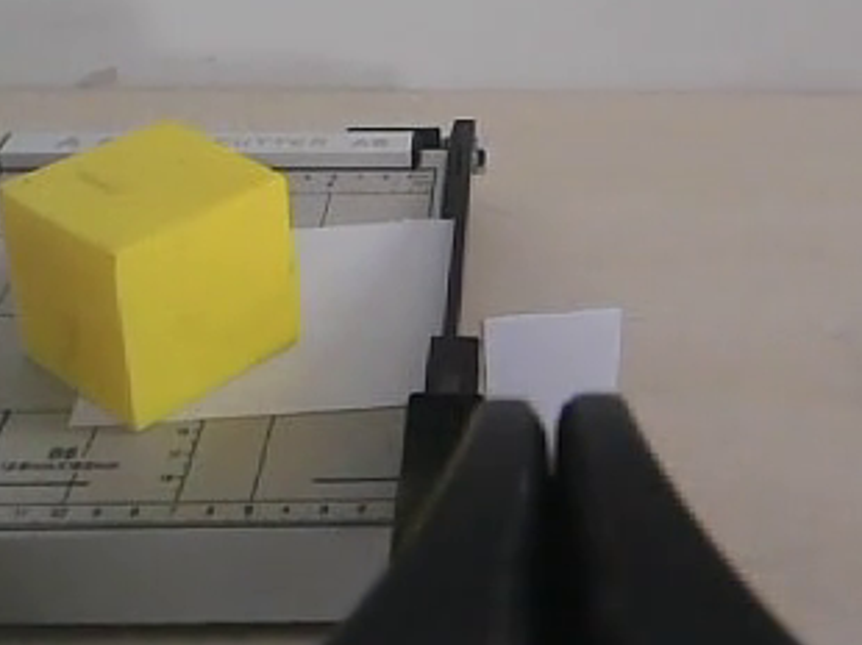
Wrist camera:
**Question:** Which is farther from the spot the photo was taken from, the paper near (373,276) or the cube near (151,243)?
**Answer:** Of the pair the paper near (373,276) and the cube near (151,243), the one farther out is the paper.

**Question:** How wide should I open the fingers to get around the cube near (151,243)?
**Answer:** The cube near (151,243) measures 0.089 meters across.

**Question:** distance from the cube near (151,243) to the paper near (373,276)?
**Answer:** The cube near (151,243) and the paper near (373,276) sit about 0.106 meters from each other.

